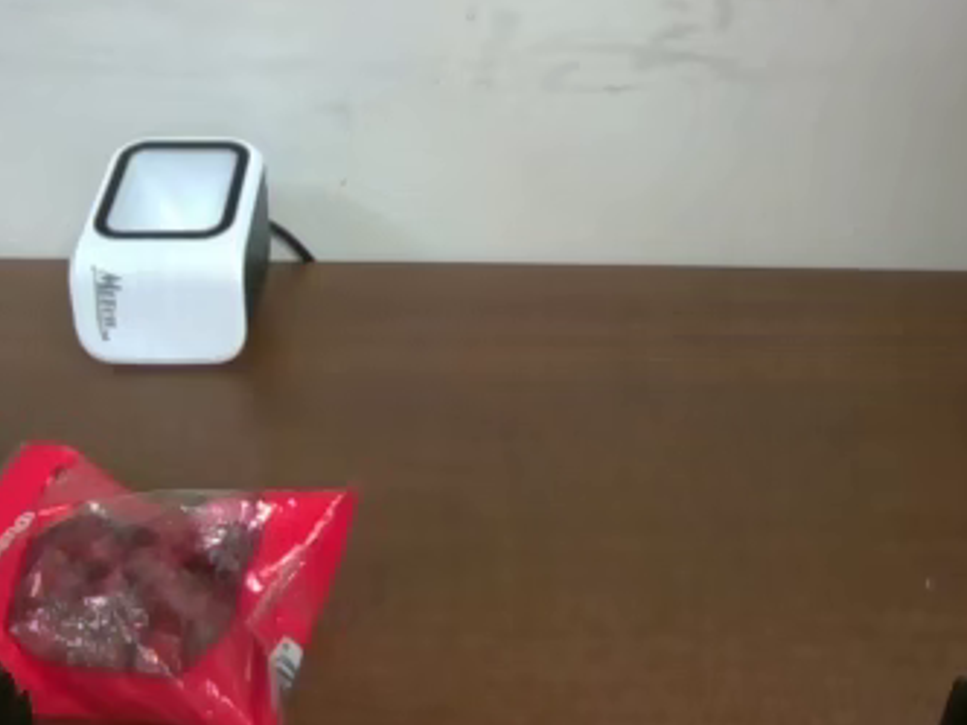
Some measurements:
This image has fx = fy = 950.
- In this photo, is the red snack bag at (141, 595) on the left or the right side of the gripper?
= left
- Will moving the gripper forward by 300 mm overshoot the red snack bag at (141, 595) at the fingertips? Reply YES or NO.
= YES.
